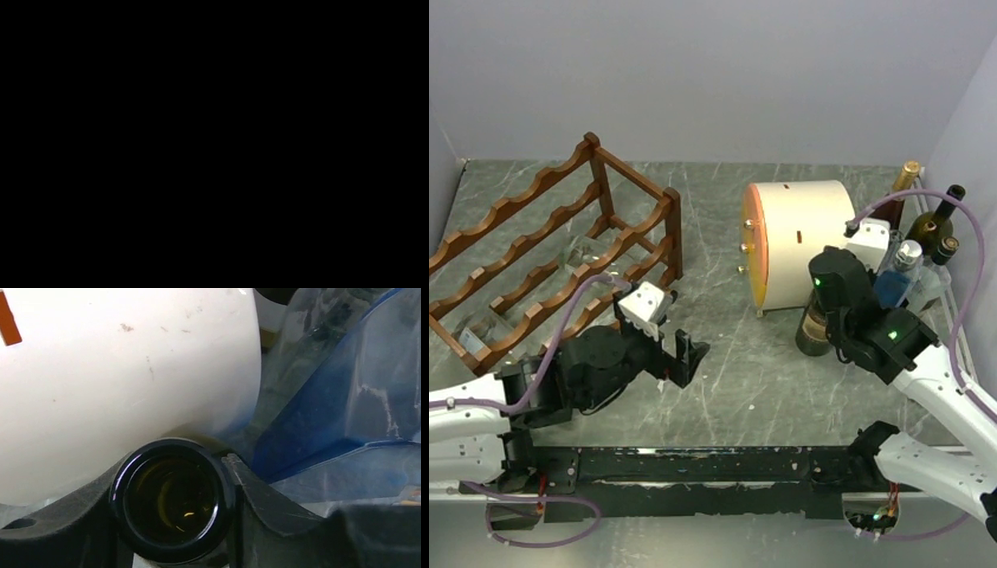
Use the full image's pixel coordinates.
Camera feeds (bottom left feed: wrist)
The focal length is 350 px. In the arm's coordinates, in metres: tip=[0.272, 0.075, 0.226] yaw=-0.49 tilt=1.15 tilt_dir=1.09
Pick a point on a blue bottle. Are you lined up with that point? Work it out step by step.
Blue bottle: pixel (364, 405)
Spot straight below the gripper: (182, 462)
Offset right in the image ≈ 0.065 m
Offset up in the image ≈ 0.016 m
Image right, in the arm's axes = (cos(yaw), sin(yaw)) = (cos(-0.49), sin(-0.49)) = (0.882, -0.471)
Image up, in the arm's axes = (-sin(yaw), cos(yaw)) = (0.471, 0.882)
Move = offset right × image right + offset up × image up = 0.065 × (0.882, -0.471) + 0.016 × (0.471, 0.882) = (0.065, -0.017) m
New position = tip + move = (0.272, 0.075) + (0.065, -0.017) = (0.337, 0.058) m
Length of the move = √(0.065² + (-0.017)²) = 0.067 m
Lined up (within 0.02 m)? 0.067 ≥ 0.02, so no
